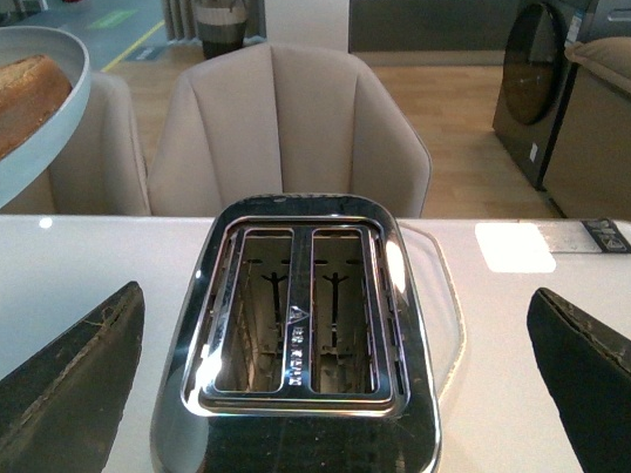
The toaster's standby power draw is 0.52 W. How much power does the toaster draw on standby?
It draws 0.52 W on standby.
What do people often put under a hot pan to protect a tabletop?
A trivet or heat mat
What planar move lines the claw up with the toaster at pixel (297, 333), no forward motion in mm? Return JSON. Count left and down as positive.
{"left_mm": 8, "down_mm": 143}
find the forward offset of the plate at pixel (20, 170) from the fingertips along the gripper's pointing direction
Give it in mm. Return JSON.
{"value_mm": 87}
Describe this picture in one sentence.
A shiny two-slot toaster stands on a white table between dark gripper fingers, with bread on a pale dish at the left and beige chairs behind.
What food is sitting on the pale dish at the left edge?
Bread
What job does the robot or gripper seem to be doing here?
Making toast
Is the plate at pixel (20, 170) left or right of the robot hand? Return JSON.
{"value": "left"}
